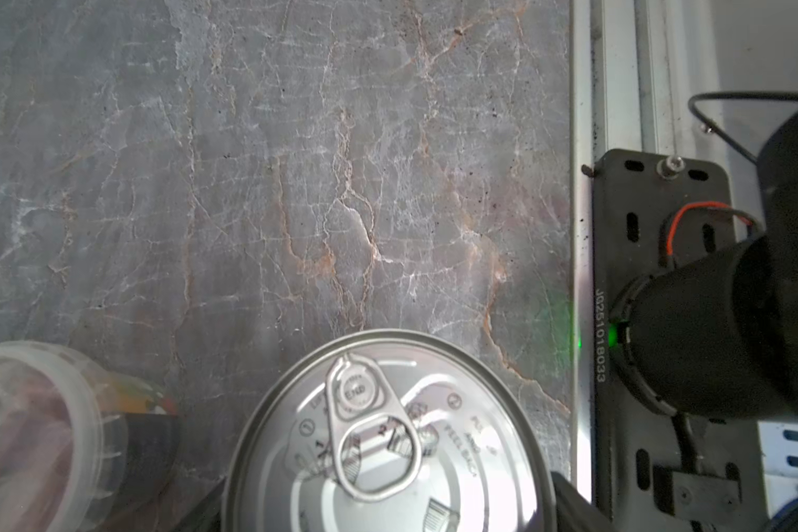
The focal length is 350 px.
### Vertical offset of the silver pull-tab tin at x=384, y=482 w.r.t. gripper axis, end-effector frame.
21 millimetres up

